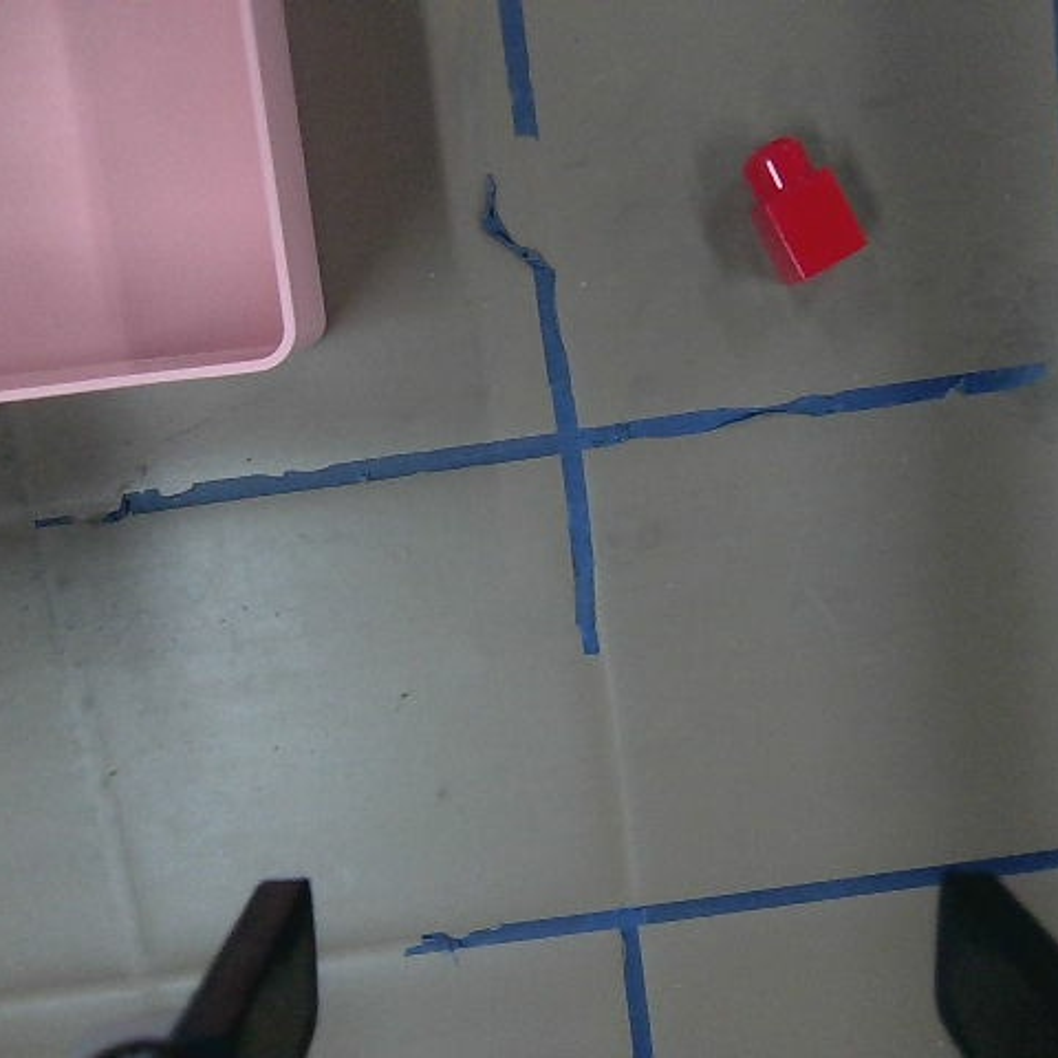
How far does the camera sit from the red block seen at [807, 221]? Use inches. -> Approximately 16.7 in
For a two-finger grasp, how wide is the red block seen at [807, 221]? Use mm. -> Approximately 36 mm
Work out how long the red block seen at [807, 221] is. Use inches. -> Approximately 2.3 in
